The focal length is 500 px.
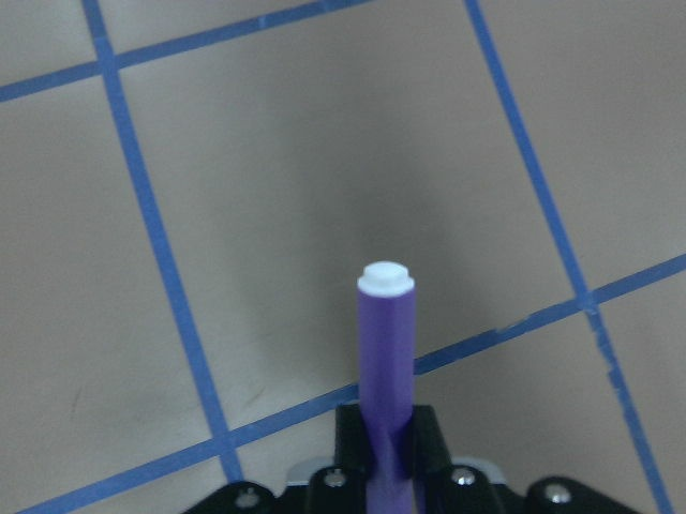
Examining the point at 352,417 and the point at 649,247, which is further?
the point at 649,247

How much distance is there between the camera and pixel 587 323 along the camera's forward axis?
12.75 inches

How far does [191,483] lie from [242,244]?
0.14 m

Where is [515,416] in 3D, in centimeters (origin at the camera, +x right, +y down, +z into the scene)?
(10.2, 9.9, 31.2)

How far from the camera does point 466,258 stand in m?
0.32

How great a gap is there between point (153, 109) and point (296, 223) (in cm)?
11.3

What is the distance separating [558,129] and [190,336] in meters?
0.27

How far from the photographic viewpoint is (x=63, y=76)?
0.999 feet

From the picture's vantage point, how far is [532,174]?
0.33 m

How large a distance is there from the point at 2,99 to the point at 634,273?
41.2 centimetres

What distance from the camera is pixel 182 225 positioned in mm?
305

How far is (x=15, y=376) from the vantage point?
0.939 ft

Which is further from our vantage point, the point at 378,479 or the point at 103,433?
the point at 103,433

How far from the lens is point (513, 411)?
31.3cm

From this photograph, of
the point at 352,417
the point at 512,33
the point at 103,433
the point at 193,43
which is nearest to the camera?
the point at 352,417

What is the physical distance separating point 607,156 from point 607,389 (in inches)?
6.06

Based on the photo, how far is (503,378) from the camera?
12.37 inches

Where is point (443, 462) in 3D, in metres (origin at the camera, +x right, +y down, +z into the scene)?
(0.022, 0.049, 0.120)

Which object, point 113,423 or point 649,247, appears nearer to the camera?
point 113,423

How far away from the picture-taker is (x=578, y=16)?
0.35m

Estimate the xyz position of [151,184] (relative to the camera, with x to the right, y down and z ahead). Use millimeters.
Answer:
(-122, -45, 305)

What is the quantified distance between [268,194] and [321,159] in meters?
0.04

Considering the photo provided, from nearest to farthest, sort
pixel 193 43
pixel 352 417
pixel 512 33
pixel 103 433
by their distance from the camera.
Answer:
pixel 352 417
pixel 103 433
pixel 193 43
pixel 512 33
